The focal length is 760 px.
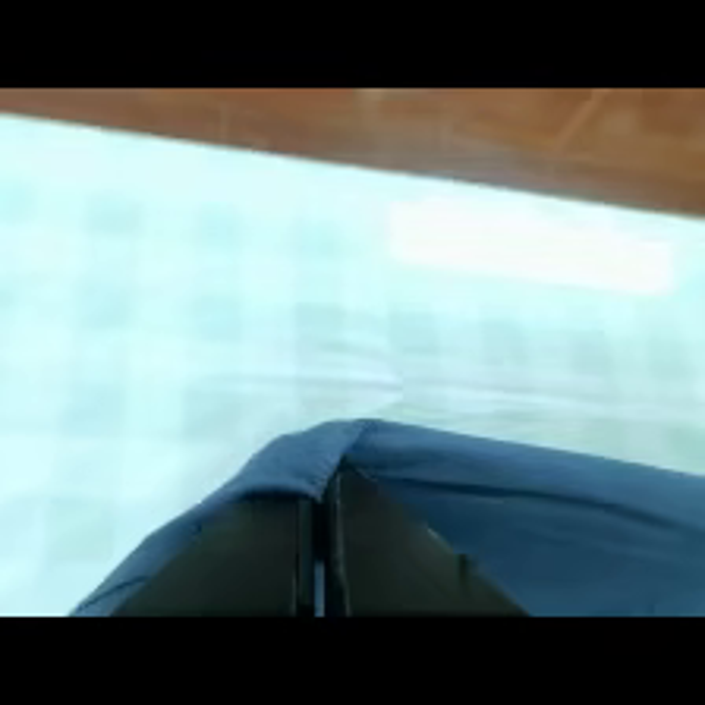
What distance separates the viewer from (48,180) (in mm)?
540

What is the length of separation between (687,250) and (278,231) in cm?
38.7

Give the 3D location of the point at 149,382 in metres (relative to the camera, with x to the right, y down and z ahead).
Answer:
(-0.118, 0.012, 0.499)

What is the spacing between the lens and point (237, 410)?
0.508 meters

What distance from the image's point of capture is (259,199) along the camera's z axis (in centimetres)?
58.2

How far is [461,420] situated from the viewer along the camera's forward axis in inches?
21.83

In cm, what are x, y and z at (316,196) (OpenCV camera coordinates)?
(-1.0, -13.3, 59.9)

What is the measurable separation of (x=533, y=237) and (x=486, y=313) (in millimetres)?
97

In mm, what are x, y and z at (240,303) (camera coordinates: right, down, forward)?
(-63, -44, 542)

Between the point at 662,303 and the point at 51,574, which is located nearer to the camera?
the point at 51,574

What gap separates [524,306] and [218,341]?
0.254 meters

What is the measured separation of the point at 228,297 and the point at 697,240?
1.473 ft

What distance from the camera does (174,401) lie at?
0.499 meters

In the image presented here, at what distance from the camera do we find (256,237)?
56.8 cm

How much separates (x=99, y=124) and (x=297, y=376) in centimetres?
24.6

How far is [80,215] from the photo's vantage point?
0.535m

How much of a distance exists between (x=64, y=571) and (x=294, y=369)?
0.197 metres

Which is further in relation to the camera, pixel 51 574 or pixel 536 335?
pixel 536 335

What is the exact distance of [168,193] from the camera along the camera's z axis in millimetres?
563

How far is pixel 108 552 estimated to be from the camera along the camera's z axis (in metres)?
0.452

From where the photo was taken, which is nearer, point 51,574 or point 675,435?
point 51,574
